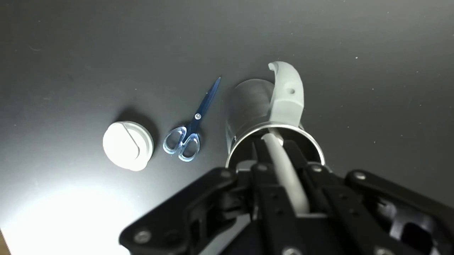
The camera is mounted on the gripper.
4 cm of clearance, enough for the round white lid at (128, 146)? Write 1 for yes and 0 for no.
0
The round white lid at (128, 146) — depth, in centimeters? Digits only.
45.3
